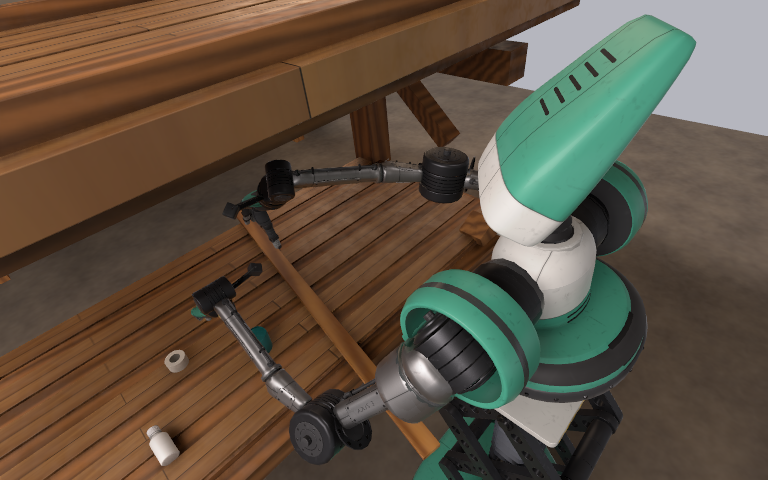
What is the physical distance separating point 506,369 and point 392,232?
1.005 metres

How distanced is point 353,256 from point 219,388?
574 mm

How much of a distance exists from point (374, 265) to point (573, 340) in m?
0.782

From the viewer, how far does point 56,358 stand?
1.138 meters

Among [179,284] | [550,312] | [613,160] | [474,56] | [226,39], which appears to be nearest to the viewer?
[613,160]

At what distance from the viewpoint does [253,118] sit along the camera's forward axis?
49.2cm

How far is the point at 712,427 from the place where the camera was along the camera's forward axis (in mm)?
1607

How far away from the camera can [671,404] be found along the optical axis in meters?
1.691

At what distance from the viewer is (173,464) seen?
2.899ft

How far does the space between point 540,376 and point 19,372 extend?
1.376m

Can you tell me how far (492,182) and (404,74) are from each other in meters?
0.255

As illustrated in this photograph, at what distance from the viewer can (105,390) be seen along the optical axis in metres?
1.052

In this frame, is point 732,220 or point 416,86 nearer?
point 416,86

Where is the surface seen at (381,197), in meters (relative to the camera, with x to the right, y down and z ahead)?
(-0.010, -0.173, 1.622)

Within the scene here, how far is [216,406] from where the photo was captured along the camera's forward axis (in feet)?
3.246

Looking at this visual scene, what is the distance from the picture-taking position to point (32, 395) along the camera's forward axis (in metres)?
1.057

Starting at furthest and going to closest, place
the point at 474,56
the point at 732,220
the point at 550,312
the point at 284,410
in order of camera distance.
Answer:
the point at 732,220 → the point at 474,56 → the point at 284,410 → the point at 550,312

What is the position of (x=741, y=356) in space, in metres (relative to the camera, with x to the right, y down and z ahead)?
(1.641, 0.535, 1.829)

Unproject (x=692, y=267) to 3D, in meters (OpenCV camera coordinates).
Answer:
(1.754, 0.156, 2.265)

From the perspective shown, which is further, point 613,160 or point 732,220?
point 732,220

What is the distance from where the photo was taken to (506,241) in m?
0.624

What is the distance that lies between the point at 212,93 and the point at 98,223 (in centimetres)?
20.5

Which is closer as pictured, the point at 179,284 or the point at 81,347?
the point at 81,347
